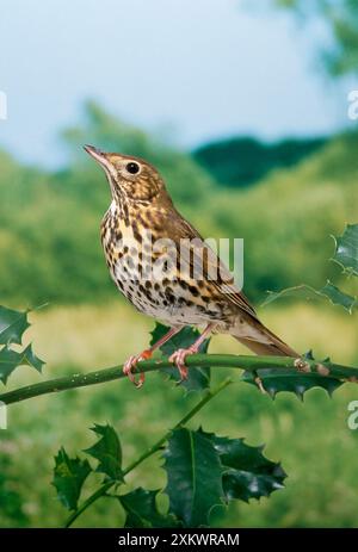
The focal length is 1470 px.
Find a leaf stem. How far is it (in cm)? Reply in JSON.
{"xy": [148, 452], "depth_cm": 95.1}
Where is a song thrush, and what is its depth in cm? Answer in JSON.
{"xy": [171, 265], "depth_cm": 117.0}
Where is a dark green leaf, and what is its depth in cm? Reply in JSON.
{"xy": [290, 382], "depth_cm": 90.2}
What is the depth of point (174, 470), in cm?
91.0
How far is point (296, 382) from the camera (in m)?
0.90
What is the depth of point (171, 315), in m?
1.17
